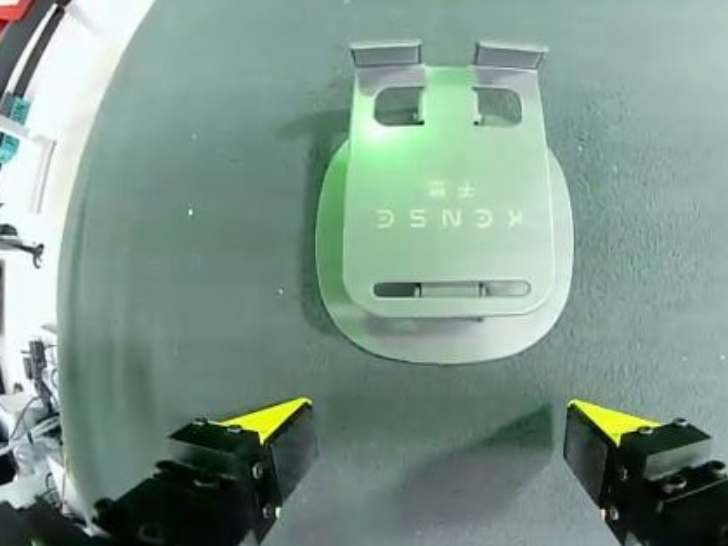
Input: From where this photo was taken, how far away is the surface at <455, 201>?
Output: 9.5 cm
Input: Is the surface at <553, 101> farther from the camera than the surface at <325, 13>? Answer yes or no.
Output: no
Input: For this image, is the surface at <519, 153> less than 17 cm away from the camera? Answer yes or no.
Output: yes
